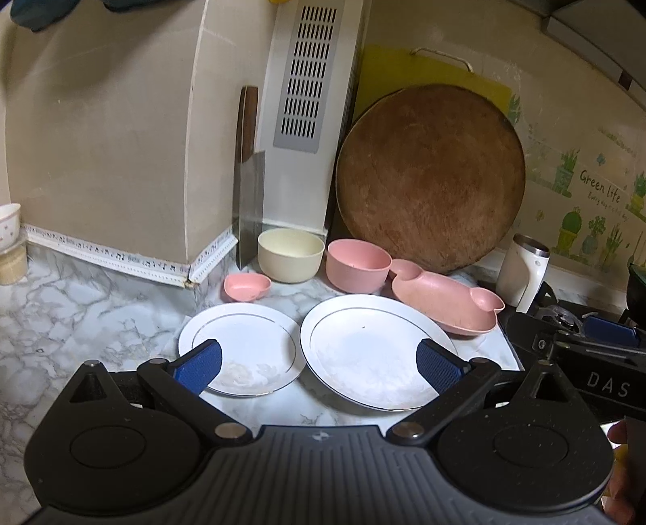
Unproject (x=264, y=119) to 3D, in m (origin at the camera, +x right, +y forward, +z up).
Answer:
(-0.098, 0.492, 0.270)

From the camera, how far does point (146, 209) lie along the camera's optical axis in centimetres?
33.2

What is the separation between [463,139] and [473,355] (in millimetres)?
366

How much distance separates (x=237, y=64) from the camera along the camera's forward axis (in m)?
0.336

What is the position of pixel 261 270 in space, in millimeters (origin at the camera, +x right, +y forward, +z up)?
(-103, 527, -2)

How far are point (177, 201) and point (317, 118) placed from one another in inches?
11.55

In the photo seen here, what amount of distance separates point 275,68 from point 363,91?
0.619ft

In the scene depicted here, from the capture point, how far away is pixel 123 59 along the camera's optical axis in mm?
239

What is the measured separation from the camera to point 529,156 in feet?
1.860

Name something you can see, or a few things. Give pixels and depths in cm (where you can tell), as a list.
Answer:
- pink bowl [357,265]
- marble bench [81,323]: 32.2 cm
- large white plate [372,347]: 39.6 cm
- pink divided dish [448,301]: 52.7 cm
- small pink heart-shaped dish [246,286]: 46.6 cm
- yellow board [388,73]: 50.7 cm

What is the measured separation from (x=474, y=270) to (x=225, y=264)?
58.0 cm

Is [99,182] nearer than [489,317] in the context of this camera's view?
Yes

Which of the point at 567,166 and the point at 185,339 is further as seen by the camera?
the point at 567,166

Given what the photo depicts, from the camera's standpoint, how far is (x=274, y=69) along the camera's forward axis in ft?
1.464

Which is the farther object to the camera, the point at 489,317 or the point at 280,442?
the point at 489,317

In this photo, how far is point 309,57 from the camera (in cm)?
43.1

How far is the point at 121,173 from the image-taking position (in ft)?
1.021

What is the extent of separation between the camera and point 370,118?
0.452m
